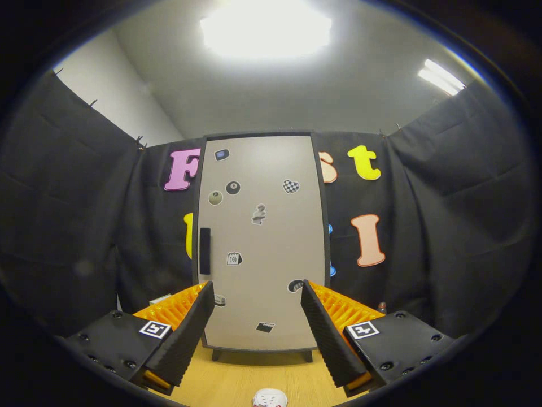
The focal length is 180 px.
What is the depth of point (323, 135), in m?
1.05
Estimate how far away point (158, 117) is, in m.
1.66
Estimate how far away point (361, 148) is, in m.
0.99
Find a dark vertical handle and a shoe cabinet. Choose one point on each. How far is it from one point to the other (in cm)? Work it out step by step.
Dark vertical handle: at (205, 251), depth ≈ 46.8 cm
Shoe cabinet: at (261, 243), depth ≈ 47.6 cm
Difference across the image ≈ 15.3 cm
Depth difference = 47.6 - 46.8 = 0.8 cm
Total distance = √(difference across the image² + depth difference²) = √(15.3² + 0.8²) = 15.3 cm
